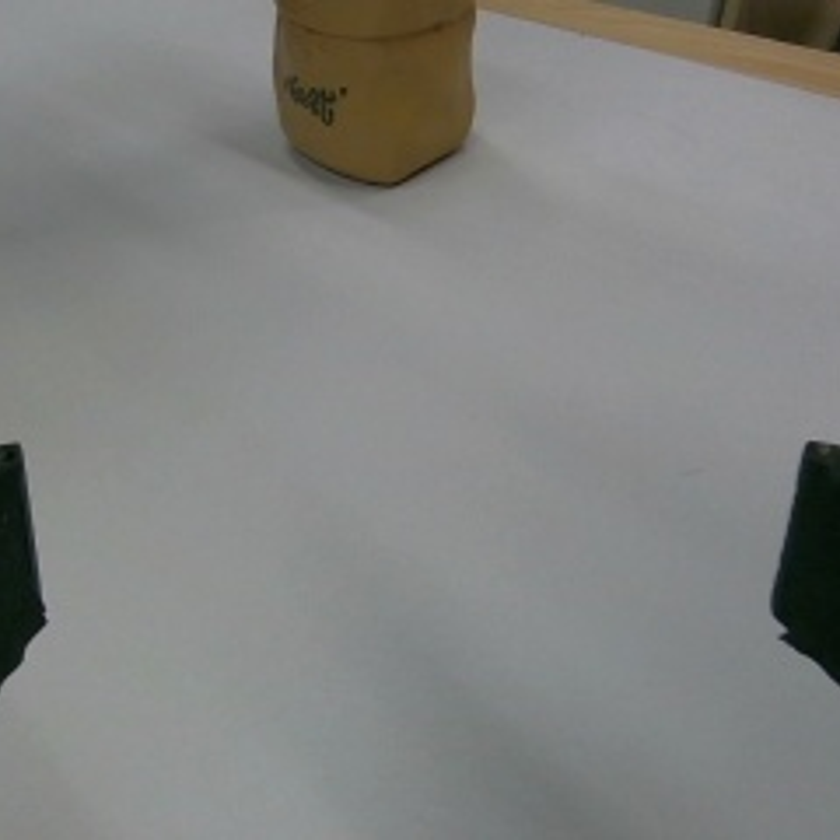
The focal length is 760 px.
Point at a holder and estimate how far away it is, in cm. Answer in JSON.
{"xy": [376, 82], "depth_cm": 27.5}
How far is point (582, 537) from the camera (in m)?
0.18
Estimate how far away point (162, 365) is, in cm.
24.1
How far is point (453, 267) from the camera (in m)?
0.26
